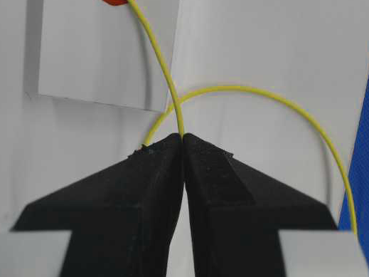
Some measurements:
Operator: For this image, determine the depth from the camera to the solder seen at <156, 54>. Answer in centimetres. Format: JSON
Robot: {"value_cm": 17.8}
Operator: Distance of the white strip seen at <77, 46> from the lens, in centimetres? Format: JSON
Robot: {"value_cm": 18.3}
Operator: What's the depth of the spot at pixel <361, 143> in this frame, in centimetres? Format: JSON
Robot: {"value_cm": 22.5}
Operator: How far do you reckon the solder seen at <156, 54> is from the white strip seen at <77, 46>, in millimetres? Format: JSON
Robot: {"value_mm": 33}
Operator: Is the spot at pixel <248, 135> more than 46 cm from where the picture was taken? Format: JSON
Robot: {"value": false}
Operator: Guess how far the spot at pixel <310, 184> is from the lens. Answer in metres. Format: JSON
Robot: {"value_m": 0.223}
